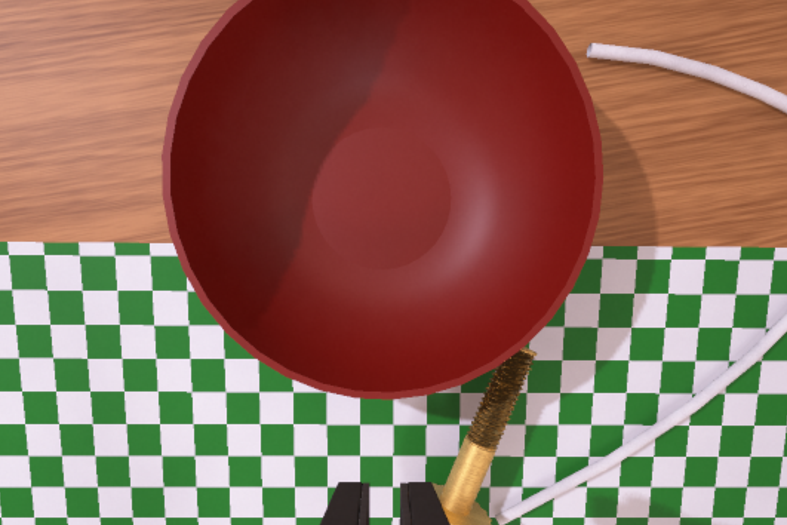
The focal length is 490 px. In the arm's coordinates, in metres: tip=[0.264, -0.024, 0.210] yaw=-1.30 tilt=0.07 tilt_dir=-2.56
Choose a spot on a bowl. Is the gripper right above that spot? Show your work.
Bowl: pixel (383, 174)
Going straight down, the gripper lands at: (379, 373)
Error right in the image ≈ 0.002 m
Error up in the image ≈ 0.097 m
Image right, in the arm's axes = (cos(yaw), sin(yaw)) = (cos(-1.30), sin(-1.30)) = (0.267, -0.964)
Image up, in the arm's axes = (-sin(yaw), cos(yaw)) = (0.964, 0.267)
Move = error right × image right + error up × image up = 0.002 × (0.267, -0.964) + 0.097 × (0.964, 0.267) = (0.094, 0.024) m
Goal = tip + move = (0.264, -0.024) + (0.094, 0.024) = (0.358, 0.000) m
Distance to move = √(0.094² + 0.024²) = 0.097 m
Lined up (within 0.02 m)? 0.097 ≥ 0.02, so no
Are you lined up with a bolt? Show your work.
Bolt: pixel (482, 448)
Going straight down, the gripper lands at: (379, 373)
Error right in the image ≈ 0.047 m
Error up in the image ≈ -0.029 m
Image right, in the arm's axes = (cos(yaw), sin(yaw)) = (cos(-1.30), sin(-1.30)) = (0.267, -0.964)
Image up, in the arm's axes = (-sin(yaw), cos(yaw)) = (0.964, 0.267)
Move = error right × image right + error up × image up = 0.047 × (0.267, -0.964) + (-0.029) × (0.964, 0.267) = (-0.015, -0.053) m
Goal = tip + move = (0.264, -0.024) + (-0.015, -0.053) = (0.249, -0.077) m
Distance to move = √((-0.015)² + (-0.053)²) = 0.055 m
Lined up (within 0.02 m)? 0.055 ≥ 0.02, so no
